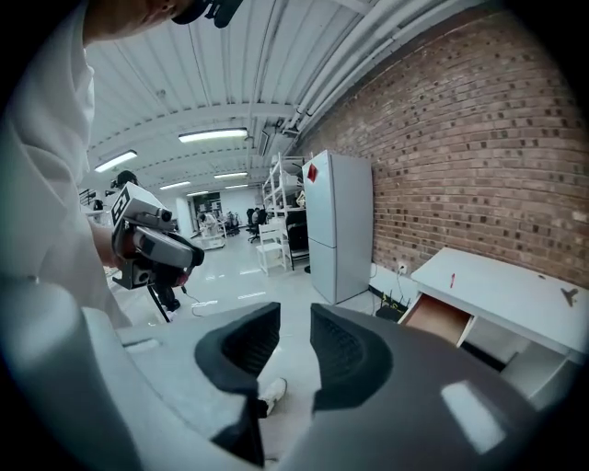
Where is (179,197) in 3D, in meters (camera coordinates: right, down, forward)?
(-4.329, -1.389, 4.148)

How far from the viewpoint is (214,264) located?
9.872 ft

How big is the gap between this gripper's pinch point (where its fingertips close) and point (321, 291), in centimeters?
164.5

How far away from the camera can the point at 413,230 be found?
3.309ft

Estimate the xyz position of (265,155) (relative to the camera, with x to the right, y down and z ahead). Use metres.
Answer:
(-0.908, -2.361, 3.770)

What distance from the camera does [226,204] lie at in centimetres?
459.9

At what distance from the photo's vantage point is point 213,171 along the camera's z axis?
177.07 inches

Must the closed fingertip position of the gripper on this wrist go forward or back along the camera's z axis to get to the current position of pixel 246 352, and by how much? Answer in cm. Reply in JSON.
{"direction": "back", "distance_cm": 3.9}

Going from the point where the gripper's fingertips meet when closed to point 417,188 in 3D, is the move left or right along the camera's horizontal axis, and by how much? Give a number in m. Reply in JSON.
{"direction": "right", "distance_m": 1.024}

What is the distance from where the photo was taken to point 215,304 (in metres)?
1.594

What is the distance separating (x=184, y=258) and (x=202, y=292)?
2387 millimetres

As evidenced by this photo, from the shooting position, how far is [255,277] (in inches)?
89.53

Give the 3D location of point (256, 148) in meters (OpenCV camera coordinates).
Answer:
(-1.209, -2.638, 3.754)

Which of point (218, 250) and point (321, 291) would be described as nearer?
point (321, 291)

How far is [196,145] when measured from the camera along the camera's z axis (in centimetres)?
281.3

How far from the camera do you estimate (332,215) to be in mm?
1186

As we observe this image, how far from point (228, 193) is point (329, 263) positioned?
4.596 m

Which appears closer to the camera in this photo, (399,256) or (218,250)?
(399,256)

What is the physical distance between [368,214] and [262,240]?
1.508m

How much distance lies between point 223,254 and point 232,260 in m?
0.834

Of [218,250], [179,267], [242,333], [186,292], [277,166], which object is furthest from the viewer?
[218,250]

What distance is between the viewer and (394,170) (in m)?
1.081

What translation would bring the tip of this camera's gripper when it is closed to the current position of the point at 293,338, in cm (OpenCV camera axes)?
(-1.8, 88.6, 96.7)

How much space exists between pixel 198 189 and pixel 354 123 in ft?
17.248

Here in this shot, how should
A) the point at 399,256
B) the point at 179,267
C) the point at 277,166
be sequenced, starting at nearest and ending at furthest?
the point at 179,267, the point at 399,256, the point at 277,166

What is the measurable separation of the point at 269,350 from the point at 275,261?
8.827ft

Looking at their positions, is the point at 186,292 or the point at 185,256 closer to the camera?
the point at 185,256
